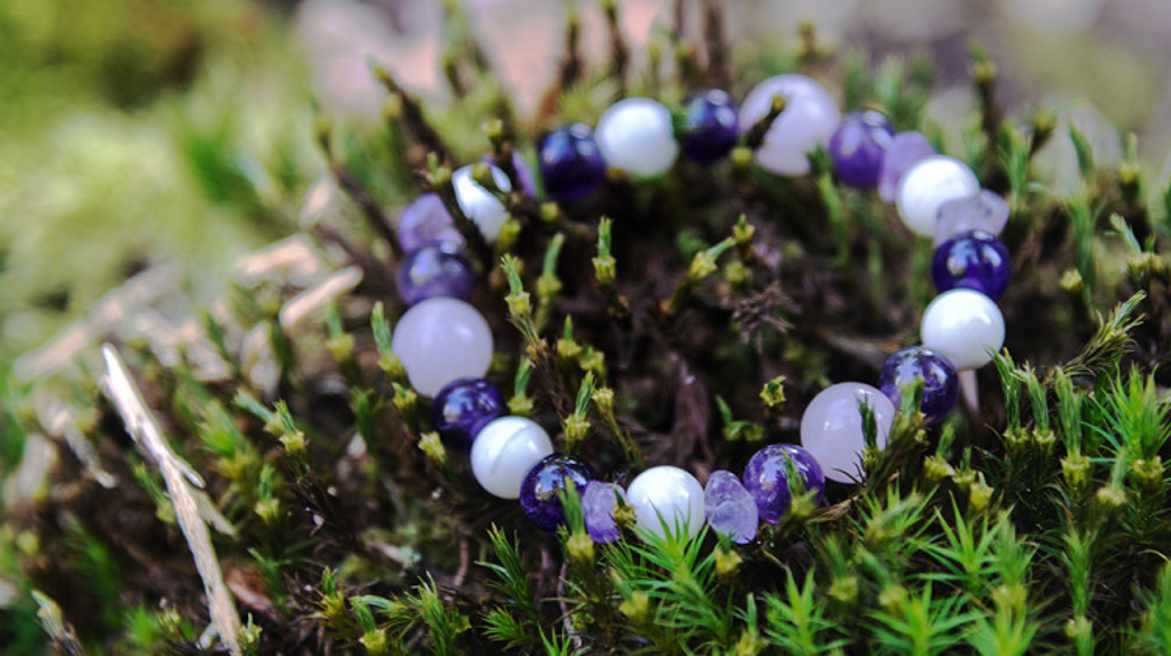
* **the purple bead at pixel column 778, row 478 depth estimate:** 11.2 centimeters
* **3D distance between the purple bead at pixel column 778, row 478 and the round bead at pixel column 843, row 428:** 0.9 centimeters
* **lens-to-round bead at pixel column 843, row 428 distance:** 11.5 centimeters
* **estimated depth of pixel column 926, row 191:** 13.5 centimeters
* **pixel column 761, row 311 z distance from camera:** 12.5 centimeters
